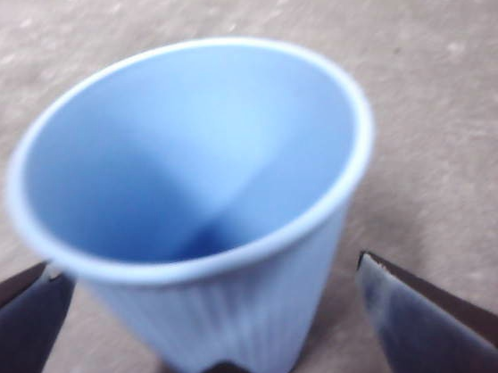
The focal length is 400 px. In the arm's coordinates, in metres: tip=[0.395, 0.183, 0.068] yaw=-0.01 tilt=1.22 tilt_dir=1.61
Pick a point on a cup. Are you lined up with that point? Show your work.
Cup: pixel (194, 175)
Going straight down, the gripper lands at: (231, 335)
Gap right in the picture: about -0.008 m
Gap up in the picture: about 0.030 m
Picture right, in the arm's axes = (cos(yaw), sin(yaw)) = (cos(-0.01), sin(-0.01)) = (1.000, -0.010)
Picture up, in the arm's axes = (-sin(yaw), cos(yaw)) = (0.010, 1.000)
Move = gap right * picture right + gap up * picture up = -0.008 * (1.000, -0.010) + 0.030 * (0.010, 1.000) = (-0.008, 0.030) m
Goal = tip + move = (0.395, 0.183) + (-0.008, 0.030) = (0.387, 0.213) m
Length of the move = sqrt((-0.008)^2 + 0.030^2) = 0.031 m
Lined up (within 0.02 m)? 0.031 >= 0.02, so no
